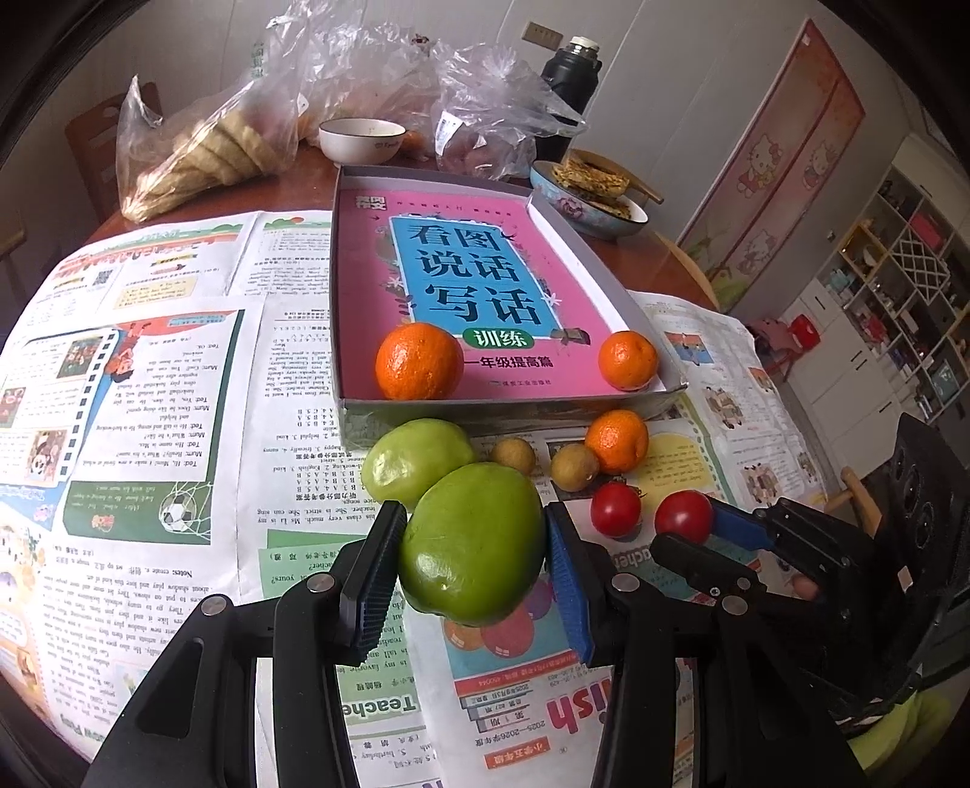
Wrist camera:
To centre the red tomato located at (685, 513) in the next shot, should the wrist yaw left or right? Right
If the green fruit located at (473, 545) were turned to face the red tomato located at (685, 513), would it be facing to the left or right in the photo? Right
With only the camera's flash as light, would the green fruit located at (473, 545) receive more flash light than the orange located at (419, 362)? Yes
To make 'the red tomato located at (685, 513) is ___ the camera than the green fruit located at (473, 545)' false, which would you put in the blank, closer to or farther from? Closer to
